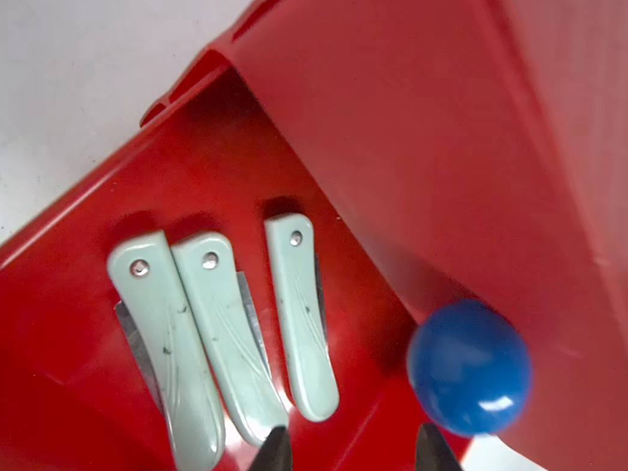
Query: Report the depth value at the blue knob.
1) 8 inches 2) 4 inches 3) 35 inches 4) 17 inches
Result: 2
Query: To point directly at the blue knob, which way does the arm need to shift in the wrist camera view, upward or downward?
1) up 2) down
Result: 1
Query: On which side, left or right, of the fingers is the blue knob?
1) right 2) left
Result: 1
